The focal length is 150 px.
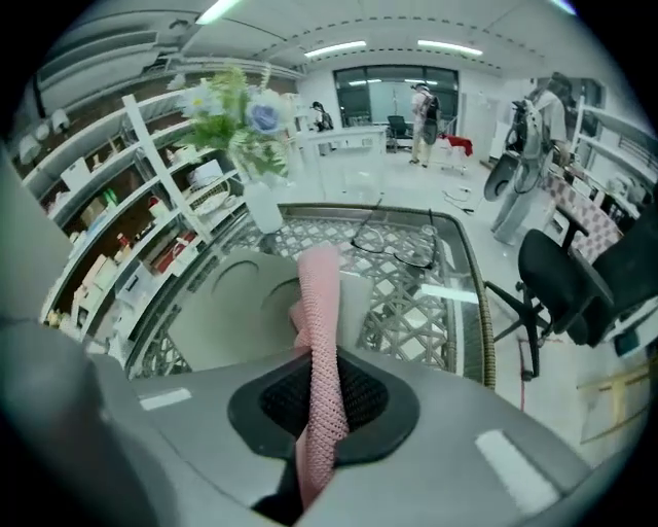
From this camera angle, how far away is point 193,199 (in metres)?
1.414

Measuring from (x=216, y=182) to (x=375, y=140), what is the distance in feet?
6.326

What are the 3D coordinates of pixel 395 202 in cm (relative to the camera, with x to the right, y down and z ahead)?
(77.0, -74.0, 163.9)

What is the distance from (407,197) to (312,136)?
130.0cm

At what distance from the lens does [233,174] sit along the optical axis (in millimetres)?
1829

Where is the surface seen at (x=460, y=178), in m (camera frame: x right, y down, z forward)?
(2.179, -1.455, 1.919)

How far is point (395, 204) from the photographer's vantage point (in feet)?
5.268

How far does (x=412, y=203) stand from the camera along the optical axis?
157.2 cm

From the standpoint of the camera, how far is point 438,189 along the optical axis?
1.707m

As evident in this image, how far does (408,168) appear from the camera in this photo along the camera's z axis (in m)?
2.372

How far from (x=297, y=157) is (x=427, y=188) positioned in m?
3.014

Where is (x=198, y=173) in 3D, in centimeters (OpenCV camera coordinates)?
(-158.4, -114.0, 141.2)

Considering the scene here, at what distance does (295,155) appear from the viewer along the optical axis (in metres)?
3.220

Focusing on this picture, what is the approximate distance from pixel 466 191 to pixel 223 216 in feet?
11.129

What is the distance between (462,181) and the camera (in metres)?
1.828

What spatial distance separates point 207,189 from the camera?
1.532 meters

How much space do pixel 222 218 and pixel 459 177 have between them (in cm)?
376.0
